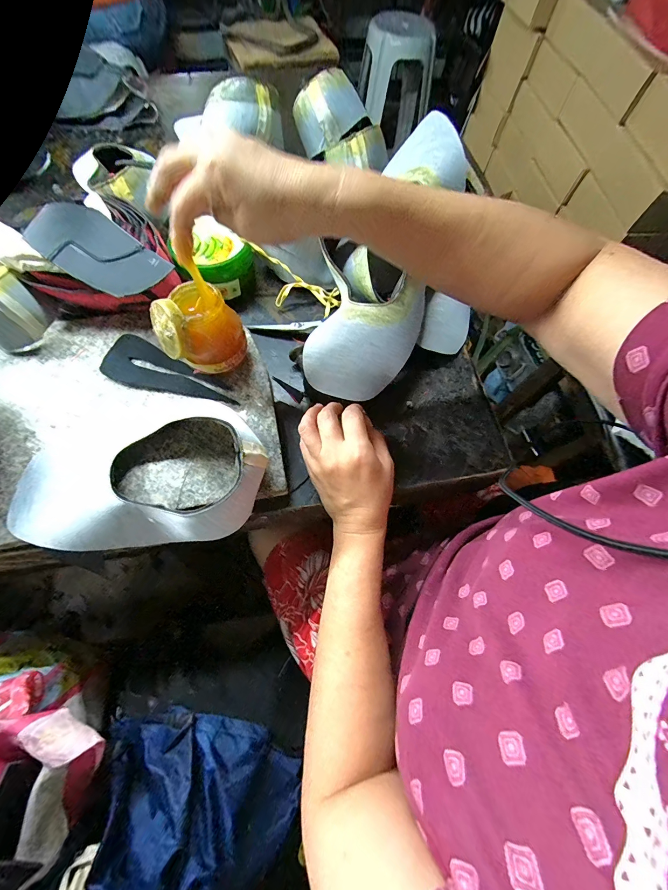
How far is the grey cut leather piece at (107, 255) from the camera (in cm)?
35.7
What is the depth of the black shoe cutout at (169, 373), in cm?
37.7
